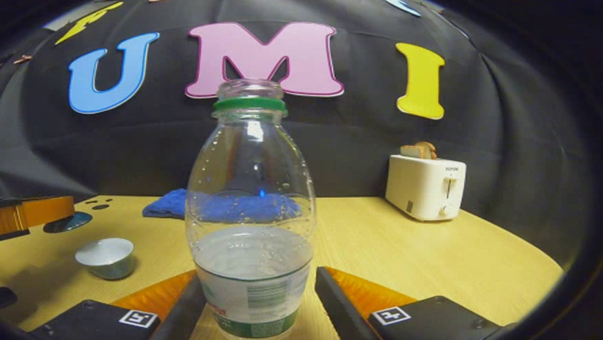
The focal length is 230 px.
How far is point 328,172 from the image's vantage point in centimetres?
60.2

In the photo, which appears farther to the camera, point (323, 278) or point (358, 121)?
point (358, 121)

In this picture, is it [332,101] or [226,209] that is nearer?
[226,209]

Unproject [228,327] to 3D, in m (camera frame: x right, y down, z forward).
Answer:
(-0.041, 0.113, 0.100)

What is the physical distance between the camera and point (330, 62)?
1.752ft

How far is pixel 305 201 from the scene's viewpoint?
10.7 cm

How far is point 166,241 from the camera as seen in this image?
11.78 inches

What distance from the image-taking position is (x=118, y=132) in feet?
1.397

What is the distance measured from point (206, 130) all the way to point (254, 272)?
0.568 metres

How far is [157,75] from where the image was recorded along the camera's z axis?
1.496ft

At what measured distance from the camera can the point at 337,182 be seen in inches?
24.16

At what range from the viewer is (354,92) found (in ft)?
1.849

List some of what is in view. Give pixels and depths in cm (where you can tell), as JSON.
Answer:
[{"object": "teacup", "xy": [104, 258]}, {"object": "white toaster", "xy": [425, 186], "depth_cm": 42.8}, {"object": "table", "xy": [438, 249]}, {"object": "water bottle", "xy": [251, 216]}]

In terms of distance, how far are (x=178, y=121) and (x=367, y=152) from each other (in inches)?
21.22

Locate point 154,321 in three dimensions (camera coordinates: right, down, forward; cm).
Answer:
(-5.7, 7.0, 5.3)

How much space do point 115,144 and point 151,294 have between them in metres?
0.563

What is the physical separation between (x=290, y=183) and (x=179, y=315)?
9.0cm

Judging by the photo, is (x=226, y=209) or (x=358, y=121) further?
(x=358, y=121)
